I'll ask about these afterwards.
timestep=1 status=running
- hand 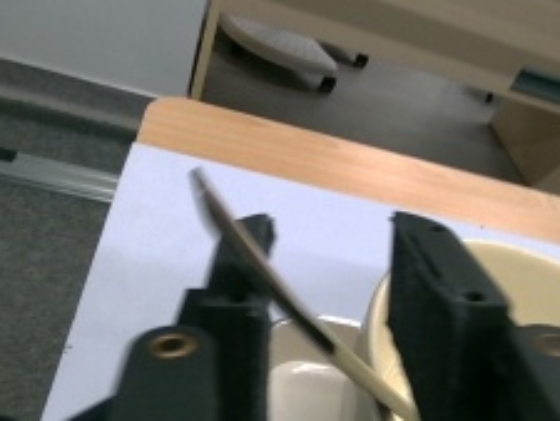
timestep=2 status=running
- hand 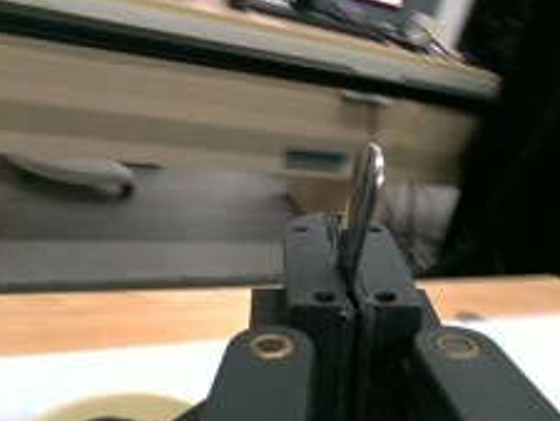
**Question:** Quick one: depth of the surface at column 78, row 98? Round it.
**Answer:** 1.28 metres

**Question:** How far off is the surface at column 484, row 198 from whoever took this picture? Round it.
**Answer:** 1.64 metres

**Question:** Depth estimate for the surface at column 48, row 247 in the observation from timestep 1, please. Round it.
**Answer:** 1.01 metres

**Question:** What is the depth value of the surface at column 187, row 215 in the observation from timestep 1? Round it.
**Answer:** 0.24 metres

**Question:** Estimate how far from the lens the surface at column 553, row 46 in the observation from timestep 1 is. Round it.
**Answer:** 1.33 metres

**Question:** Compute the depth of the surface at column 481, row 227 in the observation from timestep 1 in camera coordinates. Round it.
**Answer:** 0.31 metres

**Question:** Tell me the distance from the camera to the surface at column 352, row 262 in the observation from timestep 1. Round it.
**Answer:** 0.25 metres

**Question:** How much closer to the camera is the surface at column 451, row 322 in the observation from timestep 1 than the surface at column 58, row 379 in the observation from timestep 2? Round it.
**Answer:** 0.27 metres

